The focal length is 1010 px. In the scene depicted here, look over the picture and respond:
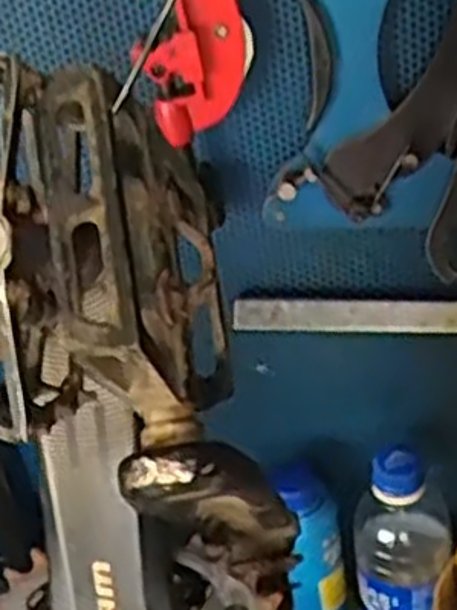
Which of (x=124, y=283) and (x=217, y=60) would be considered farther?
(x=217, y=60)

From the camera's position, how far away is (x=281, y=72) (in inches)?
19.64

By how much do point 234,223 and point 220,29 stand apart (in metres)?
0.120

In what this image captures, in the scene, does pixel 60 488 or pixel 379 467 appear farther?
pixel 379 467

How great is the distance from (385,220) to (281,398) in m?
0.151

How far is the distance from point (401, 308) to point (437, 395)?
0.081m

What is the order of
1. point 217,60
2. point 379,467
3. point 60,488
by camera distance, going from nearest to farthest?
point 60,488
point 217,60
point 379,467

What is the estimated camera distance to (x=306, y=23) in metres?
0.482

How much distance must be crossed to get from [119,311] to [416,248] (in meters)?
0.334

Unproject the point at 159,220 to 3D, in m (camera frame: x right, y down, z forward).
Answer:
(-0.020, -0.024, 0.295)

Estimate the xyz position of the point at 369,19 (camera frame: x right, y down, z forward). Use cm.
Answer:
(6.7, -13.6, 48.3)

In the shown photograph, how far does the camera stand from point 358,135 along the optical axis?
1.680 feet

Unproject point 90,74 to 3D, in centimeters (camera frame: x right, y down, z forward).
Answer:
(-3.5, -5.9, 26.2)

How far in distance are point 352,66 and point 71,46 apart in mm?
146

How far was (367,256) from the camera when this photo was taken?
0.563 meters

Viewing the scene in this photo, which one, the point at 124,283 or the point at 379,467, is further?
the point at 379,467

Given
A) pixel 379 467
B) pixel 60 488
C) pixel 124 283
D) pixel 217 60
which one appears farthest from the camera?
pixel 379 467

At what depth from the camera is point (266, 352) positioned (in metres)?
0.614

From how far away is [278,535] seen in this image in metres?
0.426

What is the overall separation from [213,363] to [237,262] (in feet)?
0.808

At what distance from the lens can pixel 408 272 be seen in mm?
567

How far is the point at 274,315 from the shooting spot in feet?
1.880

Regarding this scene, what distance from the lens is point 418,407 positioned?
0.625 m
